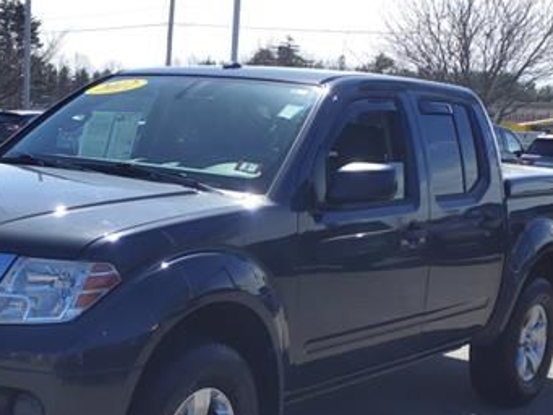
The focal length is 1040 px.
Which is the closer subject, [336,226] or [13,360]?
[13,360]

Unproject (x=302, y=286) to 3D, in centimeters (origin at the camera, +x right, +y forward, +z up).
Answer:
(11, 431, -32)

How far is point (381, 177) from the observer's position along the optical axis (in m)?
4.44

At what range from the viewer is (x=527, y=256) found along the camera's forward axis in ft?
20.3

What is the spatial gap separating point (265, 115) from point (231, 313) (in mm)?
1062

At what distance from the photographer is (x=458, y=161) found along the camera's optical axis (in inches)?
224

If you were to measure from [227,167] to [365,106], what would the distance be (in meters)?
0.87

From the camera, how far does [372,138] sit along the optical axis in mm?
5027

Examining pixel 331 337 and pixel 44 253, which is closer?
pixel 44 253

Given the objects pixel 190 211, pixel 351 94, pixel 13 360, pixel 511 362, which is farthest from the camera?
pixel 511 362

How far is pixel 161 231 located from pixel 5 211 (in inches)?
21.8

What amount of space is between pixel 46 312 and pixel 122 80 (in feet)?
7.44

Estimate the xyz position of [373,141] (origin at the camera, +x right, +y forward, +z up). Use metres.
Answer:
(0.46, 5.04, 0.31)

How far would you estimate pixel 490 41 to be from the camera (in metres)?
41.3

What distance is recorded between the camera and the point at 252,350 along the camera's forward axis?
4.13 meters

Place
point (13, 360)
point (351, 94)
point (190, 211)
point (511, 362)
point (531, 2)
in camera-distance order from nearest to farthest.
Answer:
1. point (13, 360)
2. point (190, 211)
3. point (351, 94)
4. point (511, 362)
5. point (531, 2)

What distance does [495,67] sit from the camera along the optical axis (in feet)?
136

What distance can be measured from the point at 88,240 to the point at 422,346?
2462 millimetres

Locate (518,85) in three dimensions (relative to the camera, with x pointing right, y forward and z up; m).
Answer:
(9.46, 42.49, 4.79)

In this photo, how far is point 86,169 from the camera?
15.1 feet

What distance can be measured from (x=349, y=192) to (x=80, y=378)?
1.57 m

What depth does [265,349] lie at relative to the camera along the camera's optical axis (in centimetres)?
412

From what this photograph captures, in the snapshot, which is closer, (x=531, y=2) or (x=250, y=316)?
(x=250, y=316)
